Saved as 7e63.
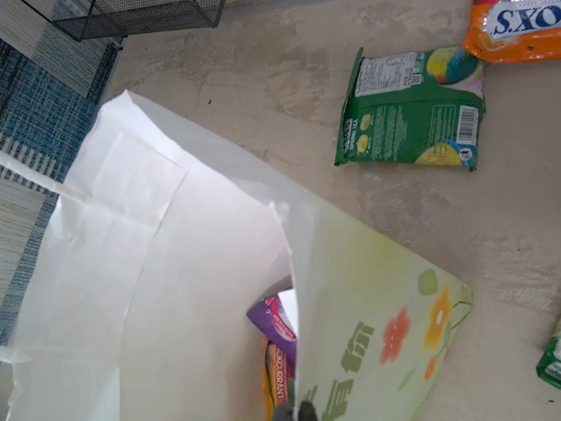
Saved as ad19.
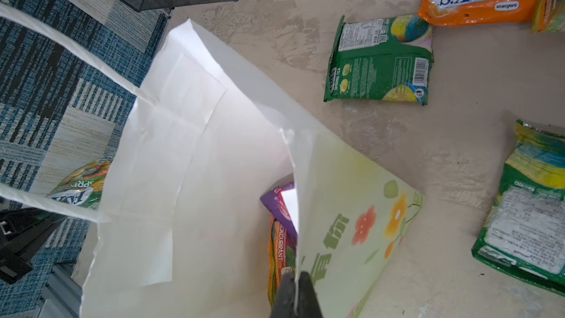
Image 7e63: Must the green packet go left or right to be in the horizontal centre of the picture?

left

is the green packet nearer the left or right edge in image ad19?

right

